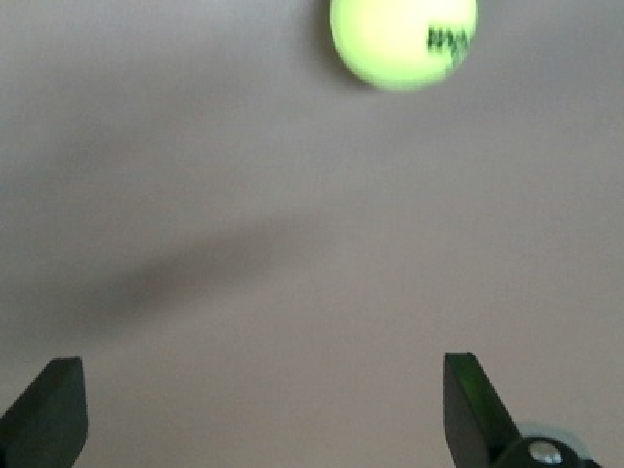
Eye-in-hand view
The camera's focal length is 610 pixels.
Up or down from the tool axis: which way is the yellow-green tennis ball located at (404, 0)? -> Up.
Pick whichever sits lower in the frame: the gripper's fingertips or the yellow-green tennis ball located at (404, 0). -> The gripper's fingertips.
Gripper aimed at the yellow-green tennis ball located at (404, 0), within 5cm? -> no
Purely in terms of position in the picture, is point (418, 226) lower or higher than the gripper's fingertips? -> Higher.
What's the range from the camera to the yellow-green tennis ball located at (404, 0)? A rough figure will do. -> Roughly 26cm.
